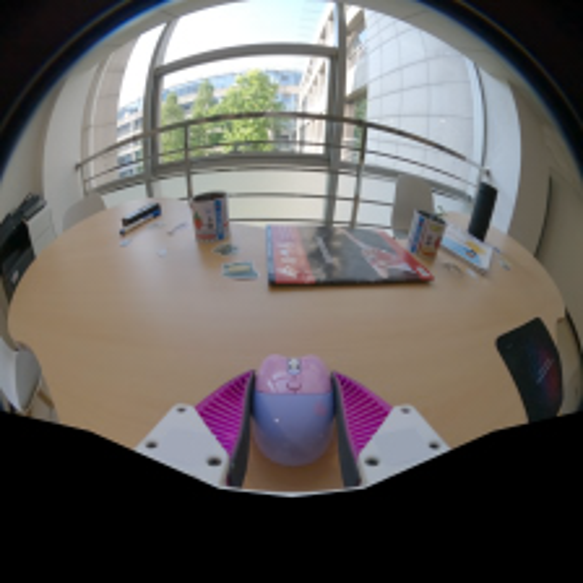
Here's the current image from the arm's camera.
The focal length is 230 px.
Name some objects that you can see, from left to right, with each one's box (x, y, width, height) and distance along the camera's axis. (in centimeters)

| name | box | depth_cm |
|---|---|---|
| white printed mug | [190, 190, 39, 52] | 37.5 |
| magazine | [265, 224, 167, 60] | 37.5 |
| white chair | [390, 174, 45, 63] | 117.9 |
| white printed mug | [409, 211, 39, 44] | 37.5 |
| magazine | [440, 224, 52, 49] | 48.2 |

